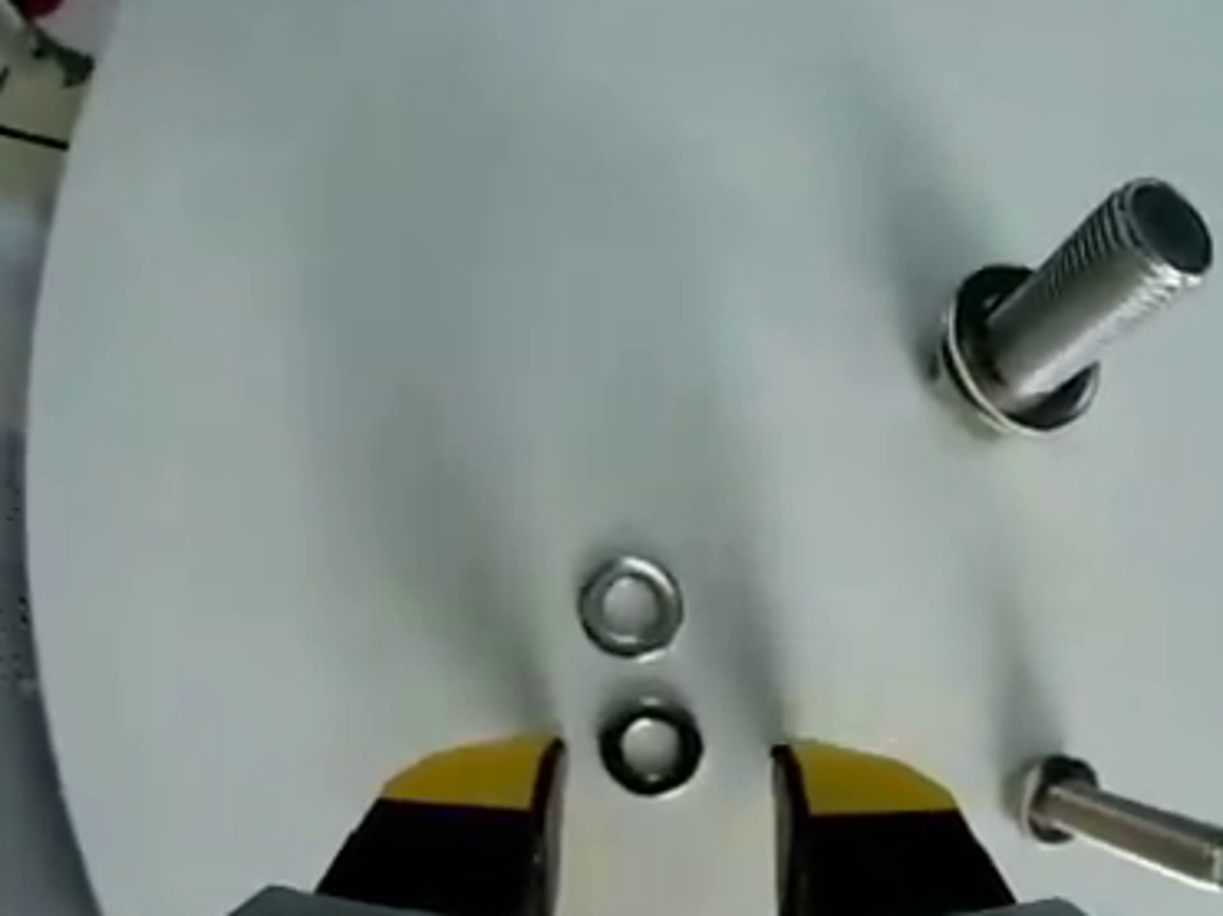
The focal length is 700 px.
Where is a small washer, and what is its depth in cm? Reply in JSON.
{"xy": [631, 607], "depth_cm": 12.9}
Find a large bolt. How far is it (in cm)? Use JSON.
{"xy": [1026, 331], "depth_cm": 10.7}
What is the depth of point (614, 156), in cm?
15.4
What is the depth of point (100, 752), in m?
0.121
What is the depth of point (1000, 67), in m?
0.162
